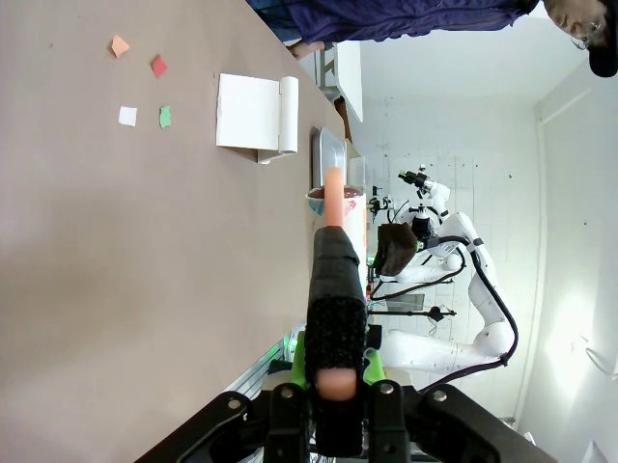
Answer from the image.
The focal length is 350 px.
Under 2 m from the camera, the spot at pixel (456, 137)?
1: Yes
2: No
2
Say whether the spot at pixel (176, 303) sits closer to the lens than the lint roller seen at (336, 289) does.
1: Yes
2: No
2
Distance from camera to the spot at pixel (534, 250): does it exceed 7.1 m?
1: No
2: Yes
1
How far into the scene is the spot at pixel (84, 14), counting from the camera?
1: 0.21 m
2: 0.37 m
1
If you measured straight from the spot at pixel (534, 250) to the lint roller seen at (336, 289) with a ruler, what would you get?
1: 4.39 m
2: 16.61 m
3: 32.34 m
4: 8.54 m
1
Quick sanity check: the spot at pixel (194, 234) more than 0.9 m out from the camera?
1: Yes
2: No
2
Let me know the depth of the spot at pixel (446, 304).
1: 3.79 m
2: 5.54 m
1
